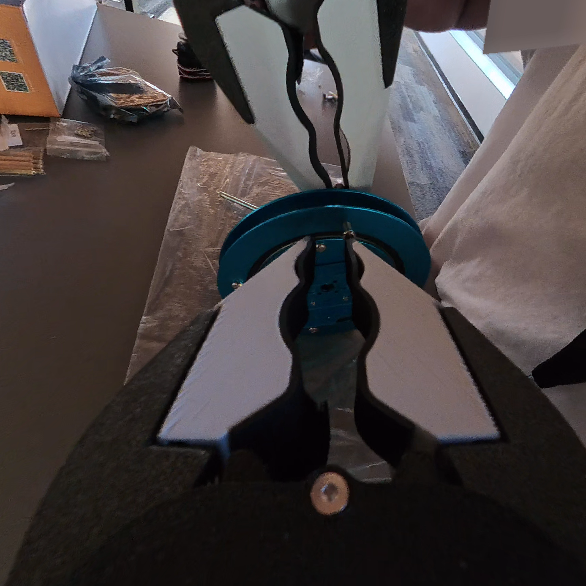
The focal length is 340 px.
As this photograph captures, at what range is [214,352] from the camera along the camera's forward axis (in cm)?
8.5

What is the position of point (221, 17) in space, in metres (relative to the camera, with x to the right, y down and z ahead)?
(-0.027, -0.109, 0.132)

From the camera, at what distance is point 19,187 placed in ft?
0.93

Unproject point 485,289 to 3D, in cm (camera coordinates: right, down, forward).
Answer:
(14.1, -0.3, 23.0)

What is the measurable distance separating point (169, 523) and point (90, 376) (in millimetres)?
183

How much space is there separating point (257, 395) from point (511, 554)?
48 mm

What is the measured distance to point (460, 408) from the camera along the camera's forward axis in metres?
0.07

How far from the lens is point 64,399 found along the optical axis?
0.20 m

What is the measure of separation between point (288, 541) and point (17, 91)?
41.2cm

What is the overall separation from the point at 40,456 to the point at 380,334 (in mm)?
185

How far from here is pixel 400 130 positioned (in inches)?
84.37

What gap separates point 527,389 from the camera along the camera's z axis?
68mm

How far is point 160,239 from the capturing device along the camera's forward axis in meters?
0.28

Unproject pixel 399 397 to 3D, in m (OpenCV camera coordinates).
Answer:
(0.023, 0.021, 0.069)

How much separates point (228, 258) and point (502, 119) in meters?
0.23

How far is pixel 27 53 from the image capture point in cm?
29.6

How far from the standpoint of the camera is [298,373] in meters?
0.08
